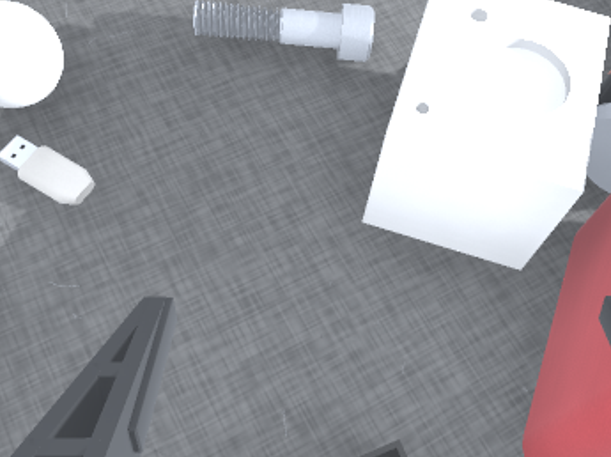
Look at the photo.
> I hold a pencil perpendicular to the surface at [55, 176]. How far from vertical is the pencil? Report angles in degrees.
Approx. 1°
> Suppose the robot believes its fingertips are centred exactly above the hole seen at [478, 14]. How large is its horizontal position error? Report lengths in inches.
Approx. 6 inches
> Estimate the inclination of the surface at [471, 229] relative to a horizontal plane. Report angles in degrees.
Approx. 90°
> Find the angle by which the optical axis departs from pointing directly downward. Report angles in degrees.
Approx. 27°
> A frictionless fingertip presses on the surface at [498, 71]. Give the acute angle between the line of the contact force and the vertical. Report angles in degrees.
Approx. 0°
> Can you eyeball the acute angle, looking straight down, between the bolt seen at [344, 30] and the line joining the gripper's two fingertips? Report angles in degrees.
Approx. 2°
